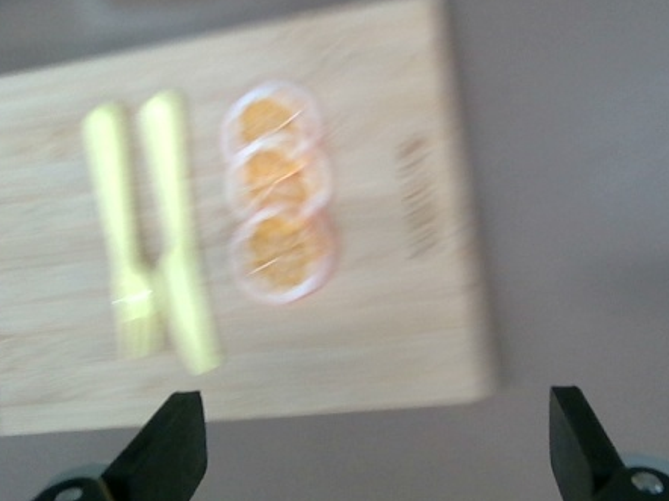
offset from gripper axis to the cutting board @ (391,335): 0.3 cm to the left and 5.0 cm down.
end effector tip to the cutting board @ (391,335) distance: 18.5 cm.
